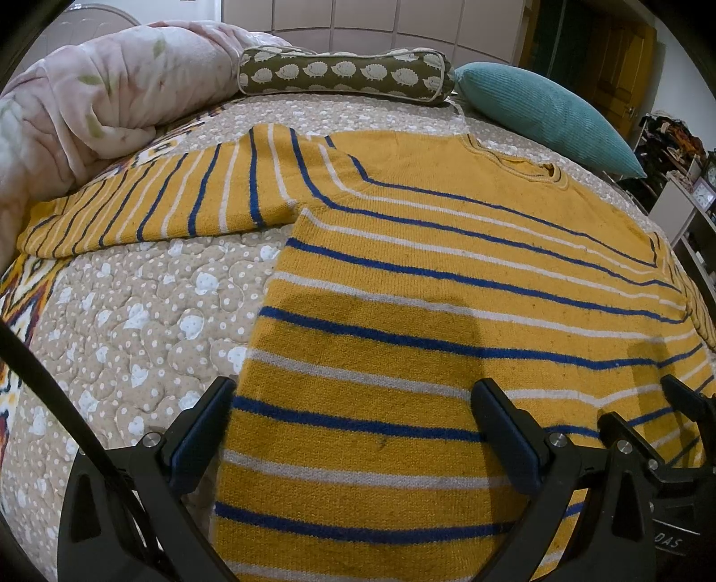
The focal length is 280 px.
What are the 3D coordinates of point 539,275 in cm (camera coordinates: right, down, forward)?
(11.8, -1.6, 14.8)

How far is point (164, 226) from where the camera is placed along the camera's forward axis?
0.485 ft

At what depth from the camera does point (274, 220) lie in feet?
0.520

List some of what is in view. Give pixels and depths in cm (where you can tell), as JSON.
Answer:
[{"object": "beige quilted cover", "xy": [134, 313], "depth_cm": 11.7}, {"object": "pink rumpled duvet", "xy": [98, 99]}, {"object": "brown hedgehog-print bolster", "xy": [344, 72], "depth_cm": 35.8}, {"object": "yellow sweater", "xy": [447, 277], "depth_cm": 14.1}, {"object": "teal pillow", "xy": [546, 116], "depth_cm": 31.0}]

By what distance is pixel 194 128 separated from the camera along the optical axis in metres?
0.318

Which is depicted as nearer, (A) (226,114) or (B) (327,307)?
(B) (327,307)

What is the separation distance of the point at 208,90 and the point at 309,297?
0.534m

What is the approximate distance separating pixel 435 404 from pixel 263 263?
0.112 metres

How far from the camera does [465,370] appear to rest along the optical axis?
0.110 meters

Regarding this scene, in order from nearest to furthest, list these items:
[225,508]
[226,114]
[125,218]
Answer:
[225,508] < [125,218] < [226,114]

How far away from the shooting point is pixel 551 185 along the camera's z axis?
22.7 cm

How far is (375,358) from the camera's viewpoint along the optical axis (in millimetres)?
111

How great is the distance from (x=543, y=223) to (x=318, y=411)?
0.219 m

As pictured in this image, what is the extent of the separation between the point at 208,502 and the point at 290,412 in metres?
0.052

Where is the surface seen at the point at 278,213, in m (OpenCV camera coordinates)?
(-0.047, -0.053, 0.157)

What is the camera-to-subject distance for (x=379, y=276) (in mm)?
138

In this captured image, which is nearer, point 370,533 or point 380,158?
point 370,533

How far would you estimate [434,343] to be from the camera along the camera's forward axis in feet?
0.385
